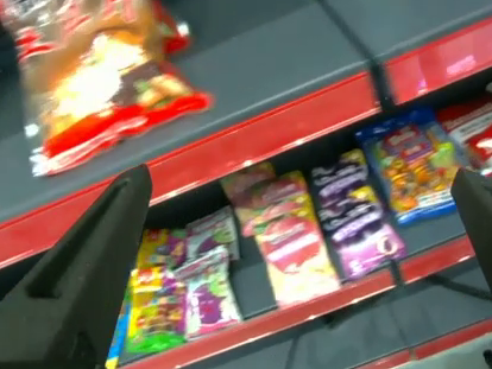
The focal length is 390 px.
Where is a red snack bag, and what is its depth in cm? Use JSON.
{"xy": [98, 61], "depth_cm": 36.5}
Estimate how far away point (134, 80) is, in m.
0.365
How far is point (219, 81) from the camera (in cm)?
40.2
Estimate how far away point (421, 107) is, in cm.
80.1
